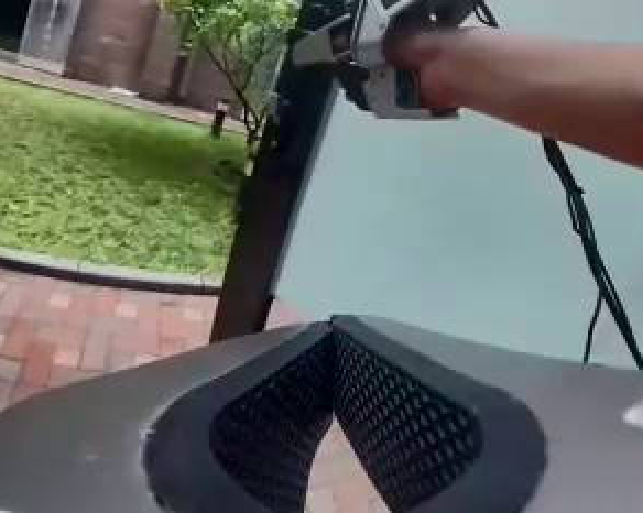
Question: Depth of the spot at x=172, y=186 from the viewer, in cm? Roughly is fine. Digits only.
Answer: 245

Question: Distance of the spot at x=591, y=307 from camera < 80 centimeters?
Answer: yes

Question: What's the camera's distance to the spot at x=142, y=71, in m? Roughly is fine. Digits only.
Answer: 4.54

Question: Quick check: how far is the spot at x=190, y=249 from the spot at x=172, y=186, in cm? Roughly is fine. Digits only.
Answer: 87

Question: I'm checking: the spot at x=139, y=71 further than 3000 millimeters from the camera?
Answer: yes

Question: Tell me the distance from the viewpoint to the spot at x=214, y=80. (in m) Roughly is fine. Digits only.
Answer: 4.89

